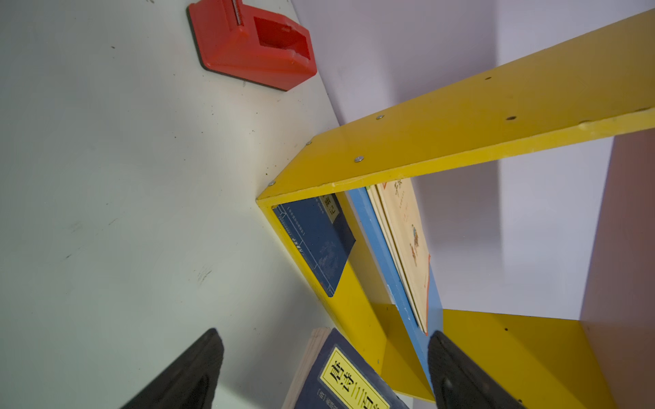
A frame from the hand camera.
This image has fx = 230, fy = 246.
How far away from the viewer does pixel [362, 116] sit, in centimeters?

around 54.3 centimeters

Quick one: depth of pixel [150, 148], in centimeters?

around 20.7 centimeters

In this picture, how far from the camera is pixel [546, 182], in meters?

around 0.500 meters

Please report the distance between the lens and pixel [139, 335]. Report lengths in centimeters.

around 18.5 centimeters

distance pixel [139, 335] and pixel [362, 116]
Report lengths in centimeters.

around 52.5 centimeters

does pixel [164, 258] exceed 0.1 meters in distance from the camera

yes

